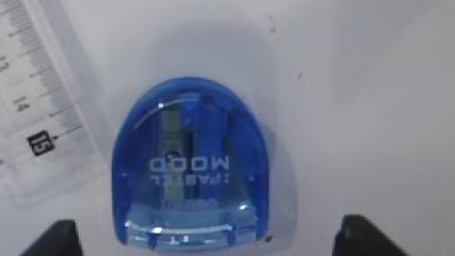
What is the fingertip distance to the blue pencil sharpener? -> 1.9 centimeters
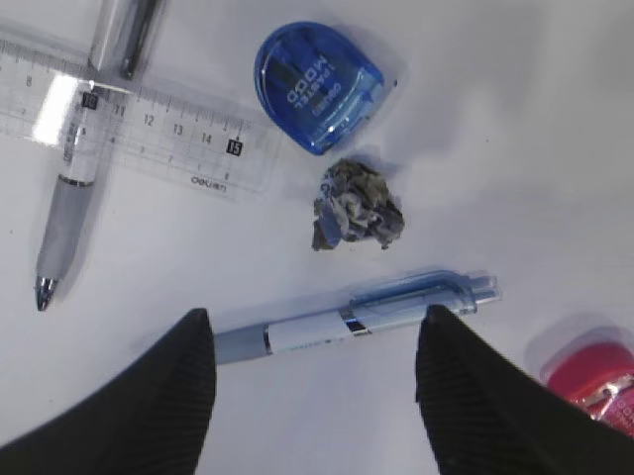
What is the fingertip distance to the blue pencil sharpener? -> 7.9 centimeters
